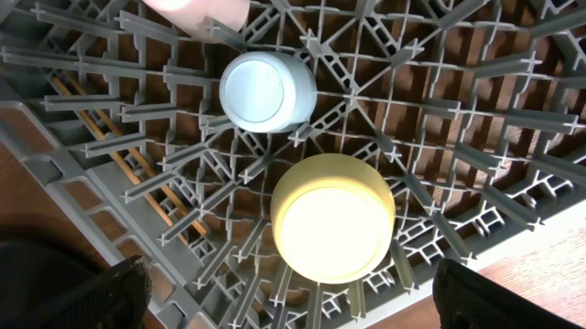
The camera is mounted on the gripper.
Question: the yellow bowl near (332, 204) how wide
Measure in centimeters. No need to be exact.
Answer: I'd say 10 centimeters.

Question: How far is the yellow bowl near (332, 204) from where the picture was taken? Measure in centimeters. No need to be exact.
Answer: The camera is 24 centimeters from the yellow bowl near (332, 204).

